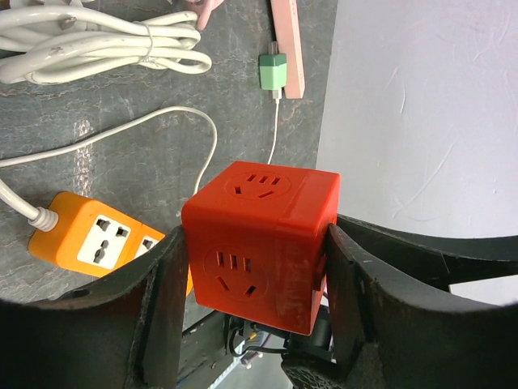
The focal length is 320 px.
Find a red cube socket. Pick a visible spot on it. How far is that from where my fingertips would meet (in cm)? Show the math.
Where the fingertips would meet: pixel (260, 235), depth ≈ 14.9 cm
Red cube socket: pixel (256, 224), depth ≈ 12.0 cm
Ahead = object depth - fingertip depth = 12.0 - 14.9 = -2.9 cm
Right of the fingertips ≈ -0.1 cm
Down from the fingertips ≈ -0.8 cm
Distance = √(ahead² + right² + down²) = √((-2.9)² + (-0.1)² + (-0.8)²) = 3.0 cm
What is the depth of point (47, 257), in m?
0.204
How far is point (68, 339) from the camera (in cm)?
5.3
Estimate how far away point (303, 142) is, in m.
0.651
